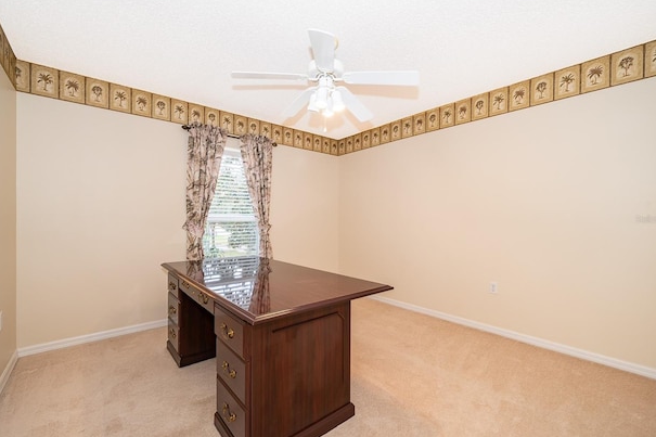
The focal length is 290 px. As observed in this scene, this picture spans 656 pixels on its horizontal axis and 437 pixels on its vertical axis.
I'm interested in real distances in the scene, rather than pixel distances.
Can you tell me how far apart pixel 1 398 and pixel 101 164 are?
2009mm

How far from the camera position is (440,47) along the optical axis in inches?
89.8

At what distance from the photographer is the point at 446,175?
3559 mm

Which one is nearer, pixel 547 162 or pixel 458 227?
pixel 547 162

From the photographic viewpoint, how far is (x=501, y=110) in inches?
121

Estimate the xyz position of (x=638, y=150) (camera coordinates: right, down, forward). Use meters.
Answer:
(2.47, -0.54, 2.33)

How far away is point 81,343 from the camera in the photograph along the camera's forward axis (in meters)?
2.80

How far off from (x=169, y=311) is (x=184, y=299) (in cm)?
34

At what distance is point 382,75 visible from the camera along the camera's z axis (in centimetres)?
178

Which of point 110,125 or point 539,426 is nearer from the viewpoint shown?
point 539,426

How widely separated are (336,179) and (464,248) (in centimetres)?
241

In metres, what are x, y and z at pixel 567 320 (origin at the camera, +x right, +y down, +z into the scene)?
(2.19, 0.93, 2.66)

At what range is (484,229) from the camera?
10.6ft

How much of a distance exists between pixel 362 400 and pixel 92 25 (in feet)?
10.5

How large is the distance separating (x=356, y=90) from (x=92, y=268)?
3232mm

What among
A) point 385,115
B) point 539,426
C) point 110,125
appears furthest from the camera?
point 385,115

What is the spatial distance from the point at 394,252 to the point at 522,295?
63.7 inches

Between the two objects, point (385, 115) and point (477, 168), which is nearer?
point (477, 168)

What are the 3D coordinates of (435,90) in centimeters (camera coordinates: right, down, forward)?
(114, -136, 309)

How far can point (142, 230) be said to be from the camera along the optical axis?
3162 millimetres

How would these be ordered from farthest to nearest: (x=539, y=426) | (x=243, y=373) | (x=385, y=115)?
(x=385, y=115) → (x=539, y=426) → (x=243, y=373)

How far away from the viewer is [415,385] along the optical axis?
84.5 inches

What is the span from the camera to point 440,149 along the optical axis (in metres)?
3.62
